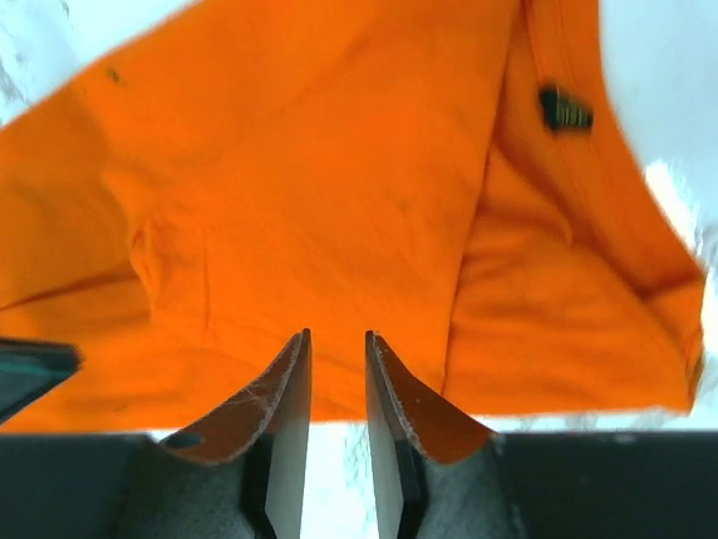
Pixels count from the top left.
Need to know the nearer one: the surface at x=211, y=398 or the surface at x=643, y=53. The surface at x=643, y=53
depth check: the surface at x=296, y=11 vs the surface at x=588, y=150, which is farther The surface at x=296, y=11
Seen from the camera, which is farther off, the surface at x=514, y=393 or the surface at x=358, y=416? The surface at x=358, y=416
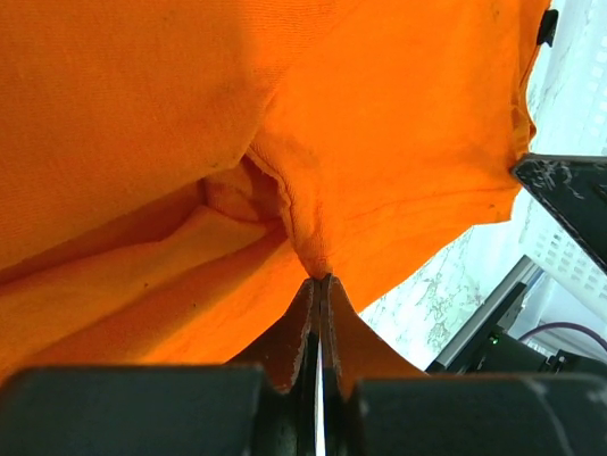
Need to know the nearer one: the surface at x=545, y=68 or the surface at x=265, y=351. The surface at x=265, y=351
depth check: the surface at x=531, y=10 vs the surface at x=485, y=259, which is farther The surface at x=485, y=259
Seen from the camera, which is farther off, the surface at x=24, y=179 or the surface at x=409, y=190? The surface at x=409, y=190
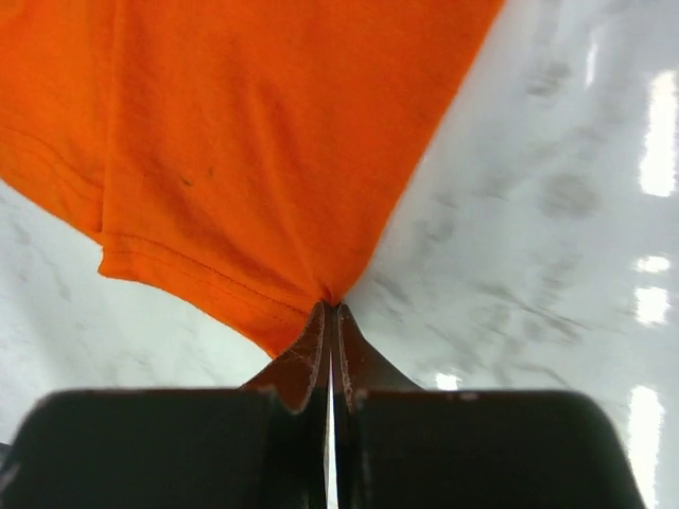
Need to know the nearer one: the surface at x=440, y=277 or the surface at x=651, y=33. The surface at x=651, y=33
depth check: the surface at x=536, y=34 vs the surface at x=667, y=414, which is farther The surface at x=667, y=414
